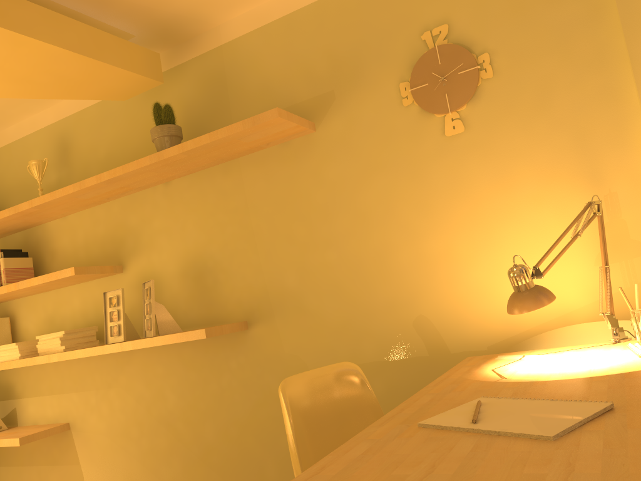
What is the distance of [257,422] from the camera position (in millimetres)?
2544

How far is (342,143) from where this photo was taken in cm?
236

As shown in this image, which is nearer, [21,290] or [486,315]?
[486,315]

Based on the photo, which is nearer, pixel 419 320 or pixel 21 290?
pixel 419 320

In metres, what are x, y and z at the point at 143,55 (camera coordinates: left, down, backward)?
(0.82, -0.86, -2.57)

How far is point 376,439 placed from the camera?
1.08 meters

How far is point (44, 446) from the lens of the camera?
10.7ft

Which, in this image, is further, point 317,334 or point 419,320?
point 317,334

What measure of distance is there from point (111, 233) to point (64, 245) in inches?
15.3

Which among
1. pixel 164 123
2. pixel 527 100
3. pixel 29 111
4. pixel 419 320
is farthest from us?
pixel 29 111

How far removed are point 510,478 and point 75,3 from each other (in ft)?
7.93

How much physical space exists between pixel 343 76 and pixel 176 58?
3.18 feet

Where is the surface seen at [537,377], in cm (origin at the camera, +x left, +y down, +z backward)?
(-55, 35, -141)

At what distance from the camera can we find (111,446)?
9.81 ft

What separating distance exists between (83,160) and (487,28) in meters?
2.25

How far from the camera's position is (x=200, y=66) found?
8.99 feet

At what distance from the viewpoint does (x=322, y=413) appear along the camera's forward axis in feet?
5.89

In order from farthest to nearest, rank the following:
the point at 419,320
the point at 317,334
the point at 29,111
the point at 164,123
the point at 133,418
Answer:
the point at 29,111 > the point at 133,418 > the point at 164,123 > the point at 317,334 > the point at 419,320

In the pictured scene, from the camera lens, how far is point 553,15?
1975 mm

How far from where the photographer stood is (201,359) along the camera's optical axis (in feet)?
8.88

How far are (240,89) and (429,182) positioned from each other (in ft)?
3.40

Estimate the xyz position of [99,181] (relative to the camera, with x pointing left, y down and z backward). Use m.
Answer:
(1.05, -0.28, -2.63)

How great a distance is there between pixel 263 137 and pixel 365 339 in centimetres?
96
